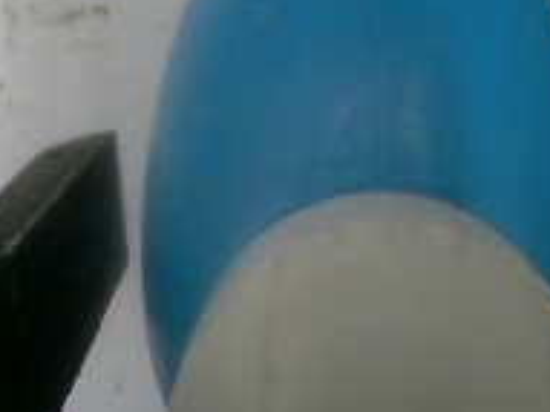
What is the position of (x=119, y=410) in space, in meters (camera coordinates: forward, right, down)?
(0.264, -0.064, 0.083)

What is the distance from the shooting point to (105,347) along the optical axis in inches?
10.10

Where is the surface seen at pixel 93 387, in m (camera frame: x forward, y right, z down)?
(0.262, -0.074, 0.074)

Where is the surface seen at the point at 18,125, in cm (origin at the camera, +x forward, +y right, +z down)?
(23.3, -9.6, -3.0)

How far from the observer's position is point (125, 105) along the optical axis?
0.229m

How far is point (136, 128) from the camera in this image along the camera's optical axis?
23.1cm

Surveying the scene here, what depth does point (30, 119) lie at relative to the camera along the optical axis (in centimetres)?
23.2

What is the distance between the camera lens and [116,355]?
257 millimetres

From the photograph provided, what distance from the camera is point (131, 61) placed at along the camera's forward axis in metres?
0.224

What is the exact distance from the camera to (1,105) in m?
0.231

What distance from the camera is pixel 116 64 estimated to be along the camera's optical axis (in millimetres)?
224

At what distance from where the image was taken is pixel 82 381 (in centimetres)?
26.1
